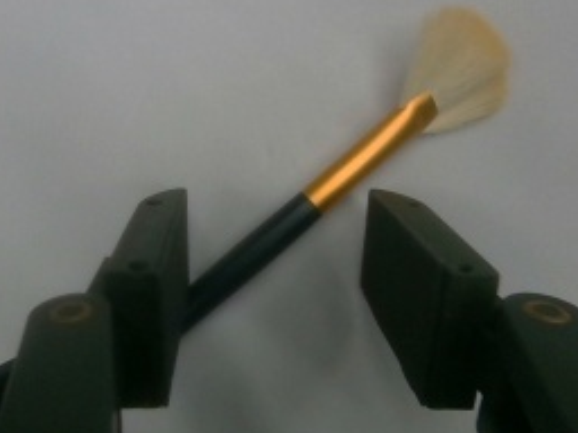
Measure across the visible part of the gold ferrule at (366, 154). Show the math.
Actual size ≈ 3.6 cm
Edge pixels: (312, 200), (432, 101)
Size in pixels = sqrt((432 - 312)^2 + (200 - 101)^2) = 156 px
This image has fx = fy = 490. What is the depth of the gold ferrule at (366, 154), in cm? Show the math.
Distance = focal length * actual size / size in pixels = 490 * 3.6 / 156 = 11.3 cm
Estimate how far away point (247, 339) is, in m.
0.116
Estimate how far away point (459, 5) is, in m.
0.119
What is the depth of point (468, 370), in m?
0.071
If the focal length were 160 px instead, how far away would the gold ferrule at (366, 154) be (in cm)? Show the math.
Distance = focal length * actual size / size in pixels = 160 * 3.6 / 156 = 3.7 cm
